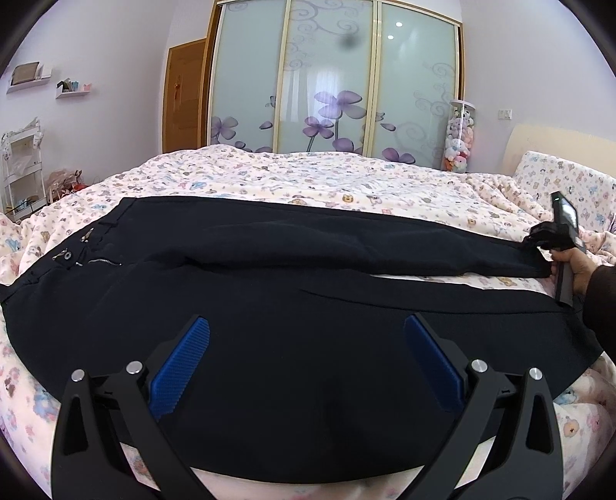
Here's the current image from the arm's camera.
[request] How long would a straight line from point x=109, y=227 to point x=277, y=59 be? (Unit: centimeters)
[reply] 219cm
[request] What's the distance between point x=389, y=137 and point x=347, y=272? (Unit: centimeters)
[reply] 208cm
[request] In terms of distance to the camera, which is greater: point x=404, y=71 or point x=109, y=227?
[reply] point x=404, y=71
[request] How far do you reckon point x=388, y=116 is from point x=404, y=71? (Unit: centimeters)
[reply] 51cm
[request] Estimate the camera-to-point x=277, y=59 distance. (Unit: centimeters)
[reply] 164cm
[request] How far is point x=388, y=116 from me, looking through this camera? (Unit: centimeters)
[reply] 180cm
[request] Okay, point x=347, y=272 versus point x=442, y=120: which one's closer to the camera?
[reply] point x=347, y=272
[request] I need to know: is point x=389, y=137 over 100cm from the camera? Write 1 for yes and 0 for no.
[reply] 1
